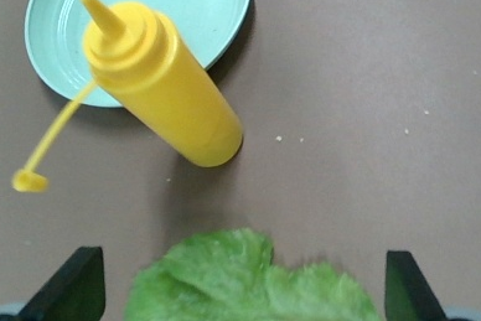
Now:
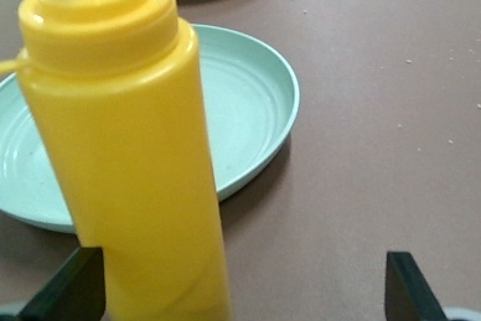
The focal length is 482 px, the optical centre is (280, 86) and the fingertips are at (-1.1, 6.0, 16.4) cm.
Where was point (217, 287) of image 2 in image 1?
[230, 122]
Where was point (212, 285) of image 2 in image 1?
[227, 124]
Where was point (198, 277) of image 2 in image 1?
[218, 125]
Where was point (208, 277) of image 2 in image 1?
[224, 121]
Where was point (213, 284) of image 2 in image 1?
[228, 123]
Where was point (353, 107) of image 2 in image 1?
out of view
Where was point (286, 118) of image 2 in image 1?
out of view
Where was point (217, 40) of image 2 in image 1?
out of view
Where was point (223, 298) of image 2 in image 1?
[235, 124]
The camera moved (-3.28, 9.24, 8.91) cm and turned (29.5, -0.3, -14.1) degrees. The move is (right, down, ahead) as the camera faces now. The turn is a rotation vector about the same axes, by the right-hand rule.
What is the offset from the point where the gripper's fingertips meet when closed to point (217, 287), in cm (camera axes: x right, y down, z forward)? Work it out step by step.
In image 1: (230, 122)
Lens distortion: small
Without the rotation = (230, 122) rotated by (-29.5, 0.3, 14.1) degrees = (180, 388)
Shift in y = 388 - 287 = 101 px
Pixels from centre = 388 - 86 = 302 px
Depth = (focal length × move down - pixels from centre × move ahead) / shift = (482 × 9.24 - 302 × 8.91) / 101 = (4453.68 - 2690.82) / 101 = 1762.86 / 101 = 17.5 cm
Right of the camera = (x - centre x) × depth / focal length = (217 - 280) × 17.5 / 482 = -2.3 cm
Down from the camera = (y - centre y) × depth / focal length = (287 - 86) × 17.5 / 482 = 7.3 cm
From the fingertips = (right, down, depth) - fingertips = (-2.3, 7.3, 17.5) - (-1.1, 6.0, 16.4) = (-1.2, 1.3, 1.1) cm
Is that point where the fingertips would close? maybe
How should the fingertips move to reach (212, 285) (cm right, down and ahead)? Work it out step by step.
In image 1: (227, 124)
Lens distortion: small
Without the rotation = (227, 124) rotated by (-29.5, 0.3, 14.1) degrees = (176, 389)
Shift in y = 389 - 285 = 104 px
Pixels from centre = 389 - 86 = 303 px
Depth = (focal length × move down - pixels from centre × move ahead) / shift = (482 × 9.24 - 303 × 8.91) / 104 = (4453.68 - 2699.73) / 104 = 1753.95 / 104 = 16.9 cm
Right of the camera = (x - centre x) × depth / focal length = (212 - 280) × 16.9 / 482 = -2.4 cm
Down from the camera = (y - centre y) × depth / focal length = (285 - 86) × 16.9 / 482 = 7.0 cm
From the fingertips = (right, down, depth) - fingertips = (-2.4, 7.0, 16.9) - (-1.1, 6.0, 16.4) = (-1.3, 1.0, 0.5) cm
Is that point where the fingertips would close? maybe
